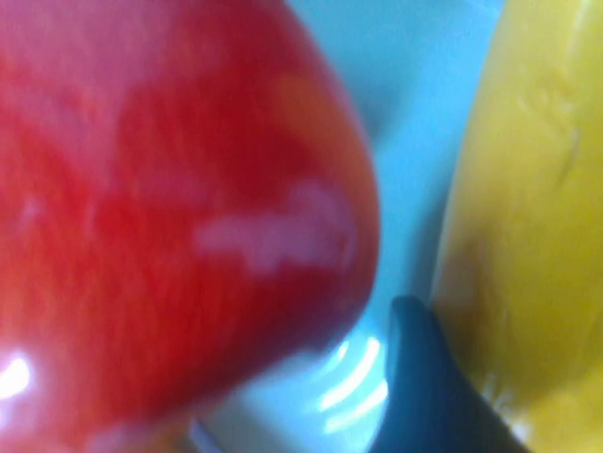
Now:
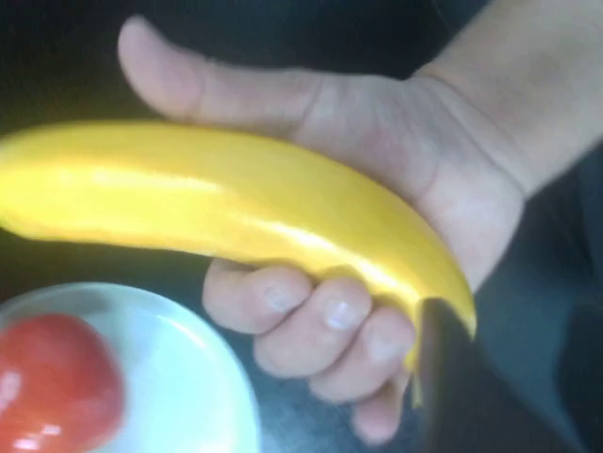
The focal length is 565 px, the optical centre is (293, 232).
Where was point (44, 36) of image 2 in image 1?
out of view
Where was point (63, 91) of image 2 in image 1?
out of view
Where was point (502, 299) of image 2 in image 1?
out of view
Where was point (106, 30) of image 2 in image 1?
out of view
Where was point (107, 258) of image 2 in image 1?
out of view
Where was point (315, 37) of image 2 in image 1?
out of view
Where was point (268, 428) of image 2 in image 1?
out of view
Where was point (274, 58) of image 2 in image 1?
out of view
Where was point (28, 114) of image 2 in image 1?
out of view
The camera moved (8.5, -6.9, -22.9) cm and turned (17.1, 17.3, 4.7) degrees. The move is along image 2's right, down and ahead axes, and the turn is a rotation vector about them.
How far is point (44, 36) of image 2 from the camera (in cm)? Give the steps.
Match in image 1: out of view, so can't triangulate
Depth: about 31.3 cm
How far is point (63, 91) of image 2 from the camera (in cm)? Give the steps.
Match in image 1: out of view, so can't triangulate
Depth: about 31.5 cm
